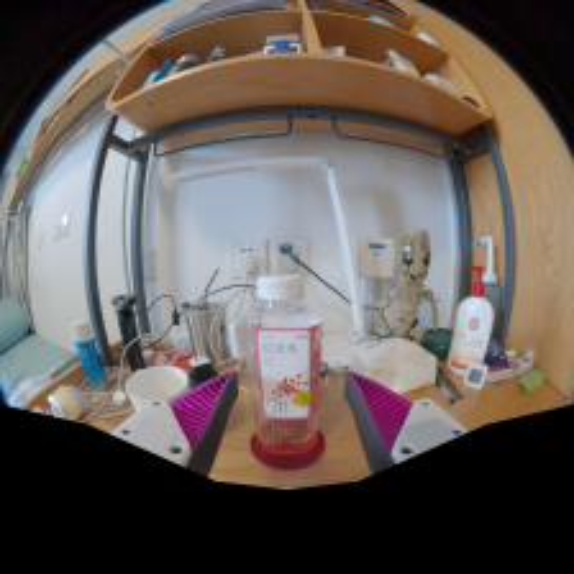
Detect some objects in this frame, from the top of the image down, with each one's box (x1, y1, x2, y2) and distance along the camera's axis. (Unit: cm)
1. white desk lamp: [172, 156, 364, 338]; 36.1 cm
2. robot figurine: [382, 231, 438, 343]; 33.2 cm
3. white pump bottle: [446, 266, 495, 377]; 26.2 cm
4. clear plastic bottle: [246, 274, 323, 469]; 17.6 cm
5. metal cup: [182, 302, 228, 364]; 36.3 cm
6. dark green container: [420, 328, 454, 361]; 38.1 cm
7. white tissue pack: [348, 338, 438, 395]; 29.3 cm
8. white bowl: [126, 366, 190, 410]; 22.2 cm
9. red round coaster: [251, 430, 325, 469]; 18.4 cm

